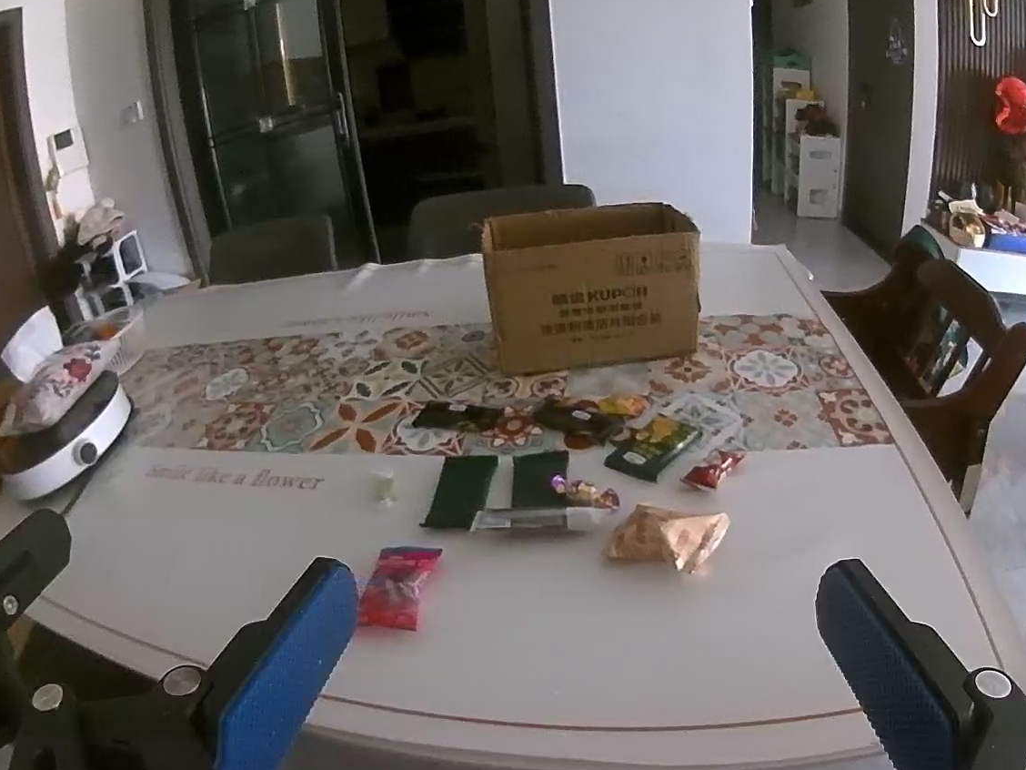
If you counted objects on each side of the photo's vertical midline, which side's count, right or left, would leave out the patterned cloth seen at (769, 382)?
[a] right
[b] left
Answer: b
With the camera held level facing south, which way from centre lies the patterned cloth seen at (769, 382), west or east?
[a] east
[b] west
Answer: b
